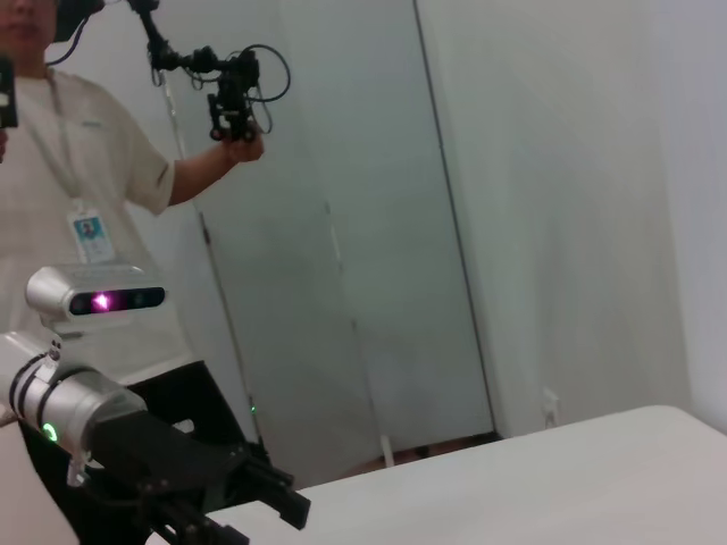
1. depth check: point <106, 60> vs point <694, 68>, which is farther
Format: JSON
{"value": "point <106, 60>"}
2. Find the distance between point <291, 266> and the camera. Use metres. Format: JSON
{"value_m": 2.02}
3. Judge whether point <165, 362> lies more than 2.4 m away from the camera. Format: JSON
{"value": false}
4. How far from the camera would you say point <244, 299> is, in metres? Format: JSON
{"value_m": 2.03}
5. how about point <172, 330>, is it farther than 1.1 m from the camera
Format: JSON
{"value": true}
